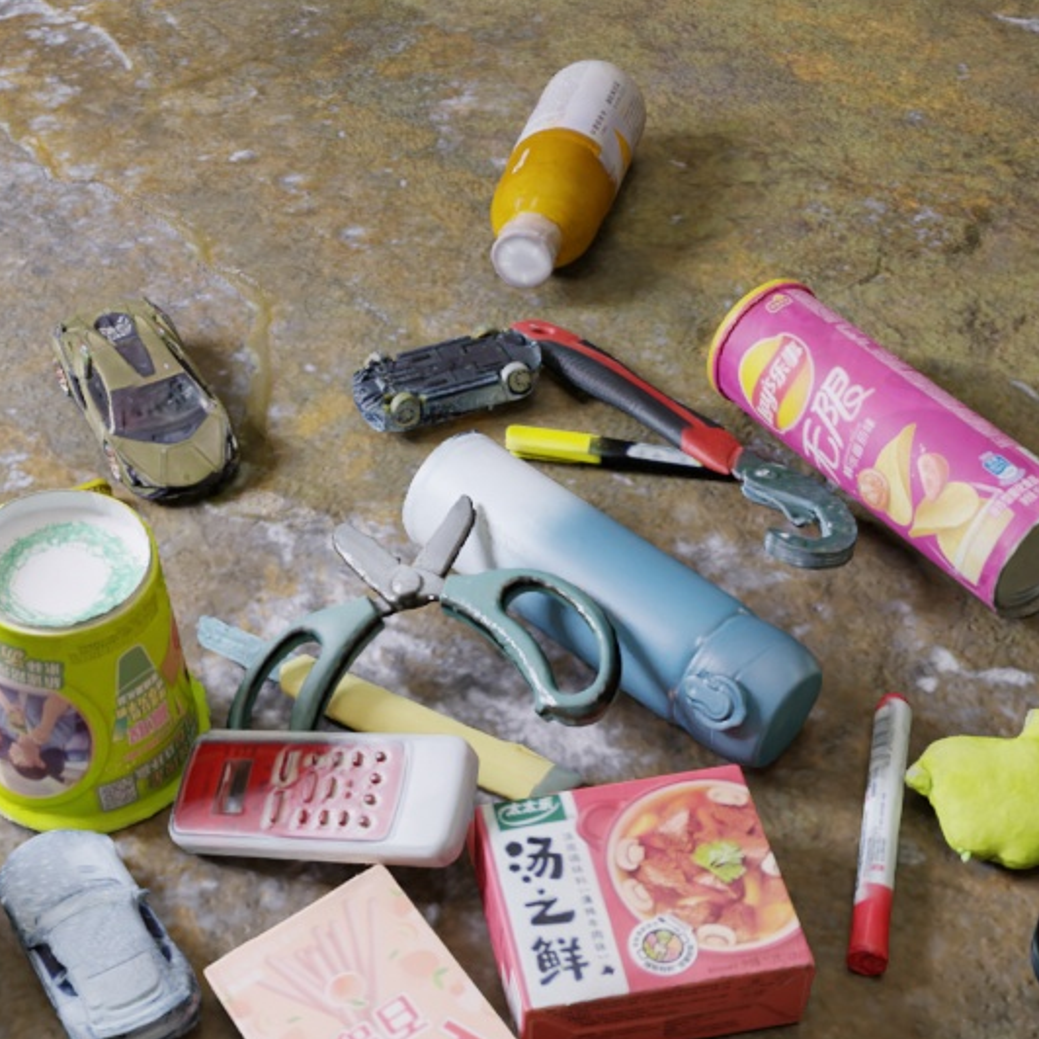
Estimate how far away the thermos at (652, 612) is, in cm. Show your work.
Opposite edges: (417, 469), (803, 728)
Actual span across the view ≈ 21.3 cm
Span in pixels = sqrt((803 - 417)^2 + (728 - 469)^2) = 465 px
Focal length ≈ 1790 px
Depth = focal length * actual span / span in pixels = 1790 * 21.3 / 465 = 82.0 cm
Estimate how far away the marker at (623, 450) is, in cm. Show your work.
Opposite edges: (505, 447), (715, 471)
Actual span across the view ≈ 11.0 cm
Span in pixels = sqrt((715 - 505)^2 + (471 - 447)^2) = 211 px
Depth = focal length * actual span / span in pixels = 1790 * 11.0 / 211 = 93.3 cm
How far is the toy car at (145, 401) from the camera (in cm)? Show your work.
Opposite edges: (97, 311), (198, 498)
Actual span across the view ≈ 11.5 cm
Span in pixels = sqrt((198 - 97)^2 + (498 - 311)^2) = 213 px
Depth = focal length * actual span / span in pixels = 1790 * 11.5 / 213 = 96.6 cm
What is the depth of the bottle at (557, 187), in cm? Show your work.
Opposite edges: (613, 64), (513, 285)
Actual span across the view ≈ 14.6 cm
Span in pixels = sqrt((613 - 513)^2 + (285 - 64)^2) = 243 px
Depth = focal length * actual span / span in pixels = 1790 * 14.6 / 243 = 107.5 cm
